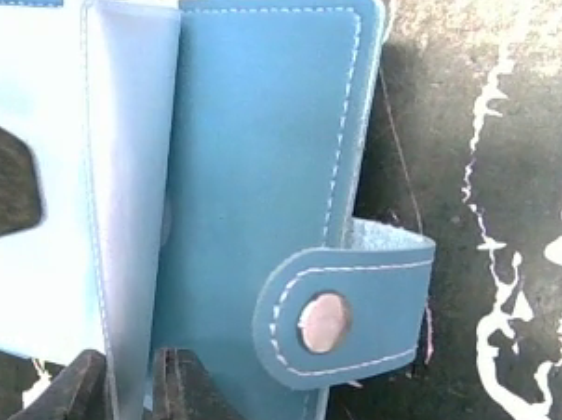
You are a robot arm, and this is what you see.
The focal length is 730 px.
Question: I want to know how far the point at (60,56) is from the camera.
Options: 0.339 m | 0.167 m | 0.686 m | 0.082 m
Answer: 0.167 m

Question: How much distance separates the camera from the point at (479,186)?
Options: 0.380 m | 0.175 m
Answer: 0.175 m

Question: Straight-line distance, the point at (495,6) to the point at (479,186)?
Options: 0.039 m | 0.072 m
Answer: 0.039 m

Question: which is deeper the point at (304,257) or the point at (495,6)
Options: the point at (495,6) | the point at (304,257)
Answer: the point at (495,6)

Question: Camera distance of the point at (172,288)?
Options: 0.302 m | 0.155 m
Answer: 0.155 m

